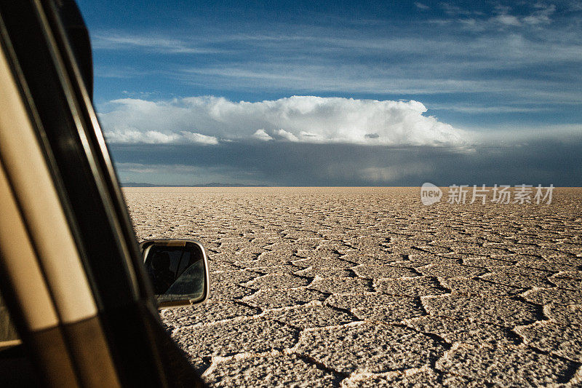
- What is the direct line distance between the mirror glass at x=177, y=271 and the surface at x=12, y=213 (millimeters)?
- 405 millimeters.
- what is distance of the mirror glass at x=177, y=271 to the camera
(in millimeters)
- 1329 millimeters.
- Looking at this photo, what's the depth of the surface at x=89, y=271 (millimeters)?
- 1173 millimeters.
